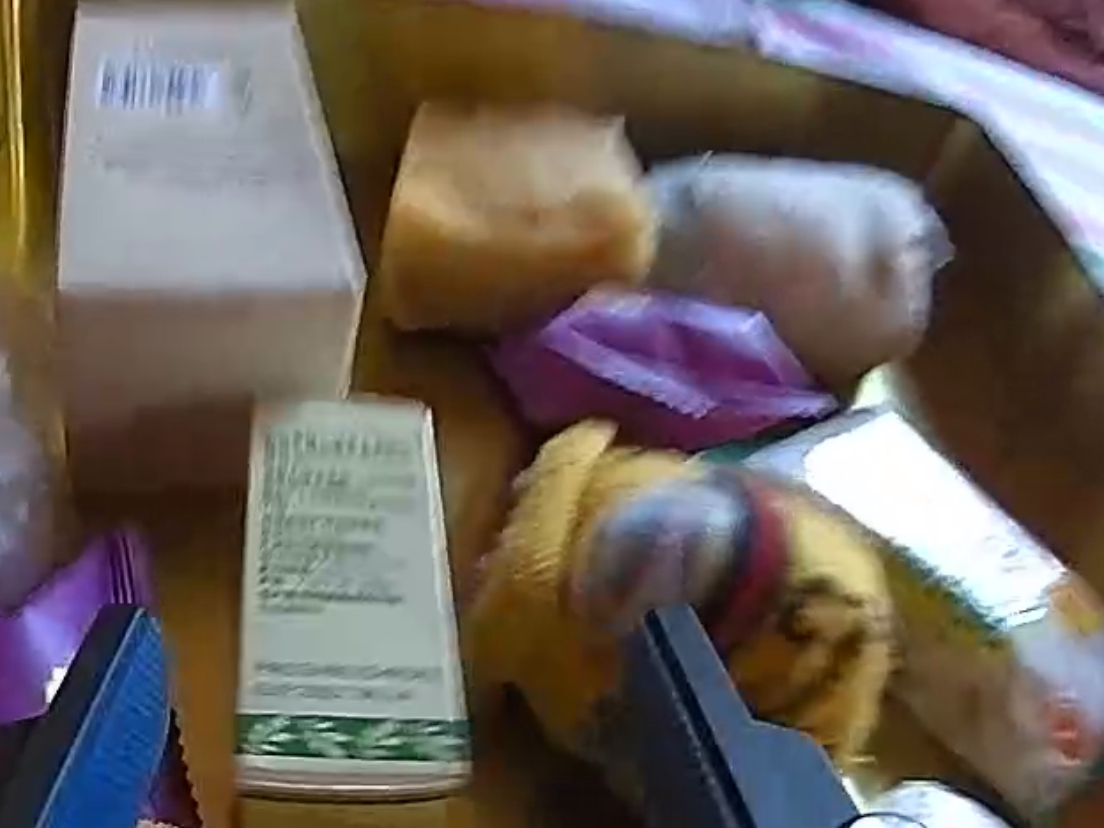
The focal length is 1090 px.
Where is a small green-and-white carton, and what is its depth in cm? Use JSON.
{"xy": [354, 607], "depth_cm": 15.2}
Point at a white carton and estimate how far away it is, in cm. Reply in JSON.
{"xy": [206, 237], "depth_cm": 17.8}
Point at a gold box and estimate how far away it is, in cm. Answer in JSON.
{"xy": [1103, 430], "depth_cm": 21.9}
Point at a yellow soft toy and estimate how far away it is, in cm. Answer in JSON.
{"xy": [598, 570], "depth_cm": 14.7}
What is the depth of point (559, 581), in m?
0.150
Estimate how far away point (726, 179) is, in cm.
24.1
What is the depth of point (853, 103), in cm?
28.0
